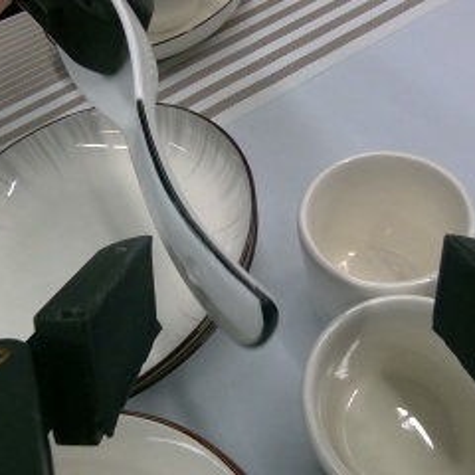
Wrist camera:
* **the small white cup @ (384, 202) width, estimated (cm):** 6.0
